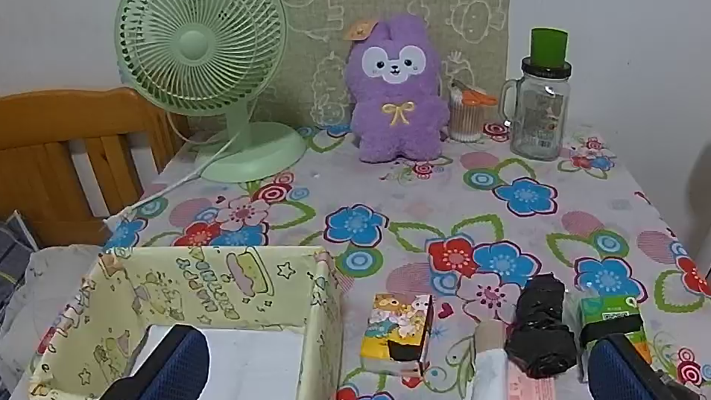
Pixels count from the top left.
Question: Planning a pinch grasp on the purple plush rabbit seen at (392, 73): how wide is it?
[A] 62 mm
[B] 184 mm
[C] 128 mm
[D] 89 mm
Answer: [C] 128 mm

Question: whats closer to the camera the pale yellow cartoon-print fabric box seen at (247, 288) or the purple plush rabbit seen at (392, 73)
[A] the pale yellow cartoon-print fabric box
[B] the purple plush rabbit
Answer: [A] the pale yellow cartoon-print fabric box

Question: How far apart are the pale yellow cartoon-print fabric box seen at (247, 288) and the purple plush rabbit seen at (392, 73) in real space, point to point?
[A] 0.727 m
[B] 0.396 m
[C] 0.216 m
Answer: [B] 0.396 m

